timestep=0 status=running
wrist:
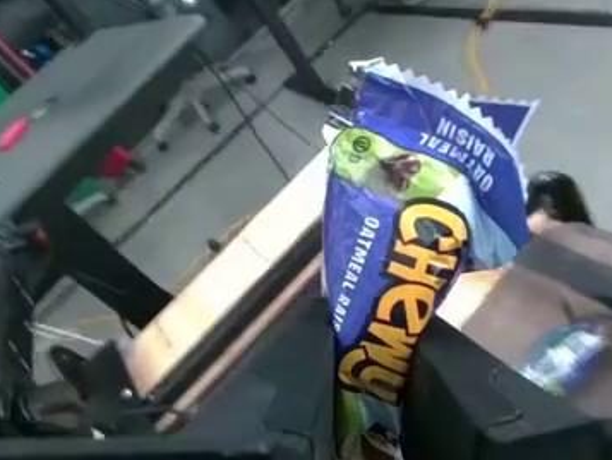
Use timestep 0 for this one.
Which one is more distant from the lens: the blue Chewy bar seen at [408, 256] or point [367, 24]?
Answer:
Measured from the camera, the farther of the blue Chewy bar seen at [408, 256] and point [367, 24] is point [367, 24].
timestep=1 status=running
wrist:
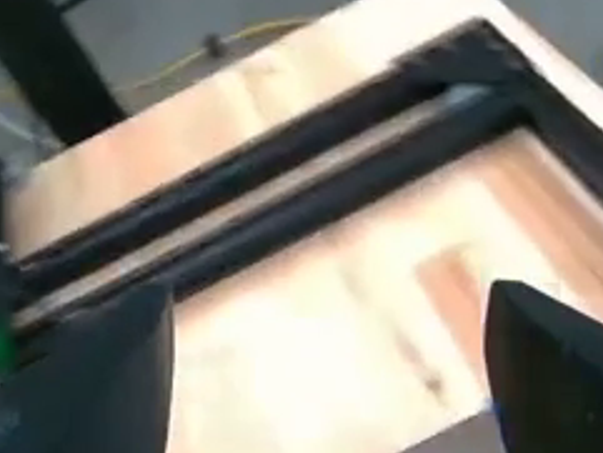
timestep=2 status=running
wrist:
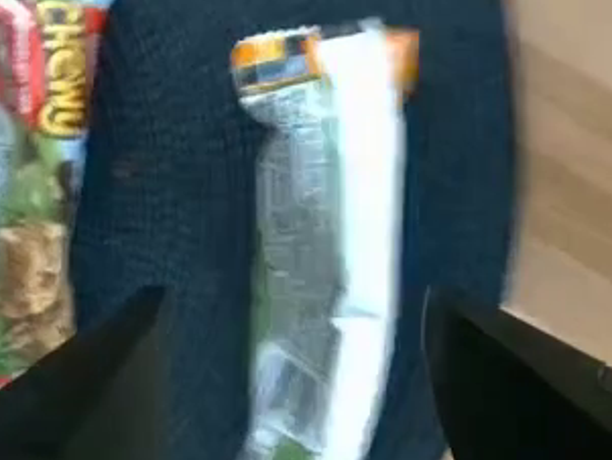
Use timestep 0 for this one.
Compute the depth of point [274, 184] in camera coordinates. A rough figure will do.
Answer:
The camera sees point [274, 184] at a depth of 2.3 m.
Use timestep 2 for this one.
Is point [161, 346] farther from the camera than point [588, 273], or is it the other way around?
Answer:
For point [161, 346] versus point [588, 273], the deeper object is point [588, 273].
